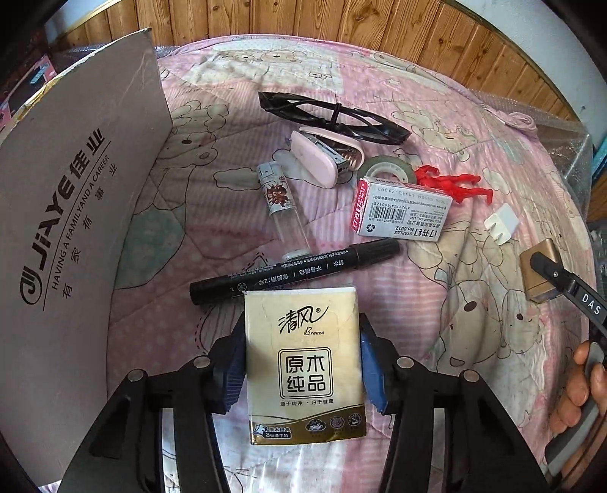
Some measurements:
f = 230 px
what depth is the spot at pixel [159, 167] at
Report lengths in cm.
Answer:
Approximately 16.9 cm.
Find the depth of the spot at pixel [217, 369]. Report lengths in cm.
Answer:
That's 7.4 cm.
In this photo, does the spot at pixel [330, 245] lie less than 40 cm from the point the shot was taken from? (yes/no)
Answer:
yes
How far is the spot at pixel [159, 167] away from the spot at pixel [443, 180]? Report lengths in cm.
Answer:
roughly 25.9 cm
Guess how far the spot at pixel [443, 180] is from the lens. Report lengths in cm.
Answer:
18.0 cm from the camera.
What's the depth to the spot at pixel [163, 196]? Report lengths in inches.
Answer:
Around 6.2 in.
